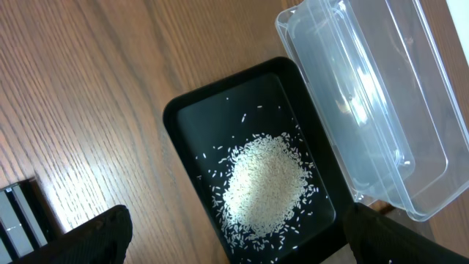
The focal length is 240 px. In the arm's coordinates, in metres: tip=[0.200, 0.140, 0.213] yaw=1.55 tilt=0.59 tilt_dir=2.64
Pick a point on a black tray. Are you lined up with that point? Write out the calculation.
Black tray: at (204, 114)
Spot straight below the gripper: (185, 168)
Gap right in the picture ≈ 0.023 m
Gap up in the picture ≈ 0.070 m
Picture right, in the arm's axes = (cos(yaw), sin(yaw)) = (cos(1.55), sin(1.55)) = (0.021, 1.000)
Picture up, in the arm's axes = (-sin(yaw), cos(yaw)) = (-1.000, 0.021)
Move = gap right × picture right + gap up × picture up = 0.023 × (0.021, 1.000) + 0.070 × (-1.000, 0.021) = (-0.070, 0.024) m
Goal = tip + move = (0.200, 0.140) + (-0.070, 0.024) = (0.130, 0.164) m
Distance to move = √((-0.070)² + 0.024²) = 0.074 m
Lined up (within 0.02 m)? 0.074 ≥ 0.02, so no
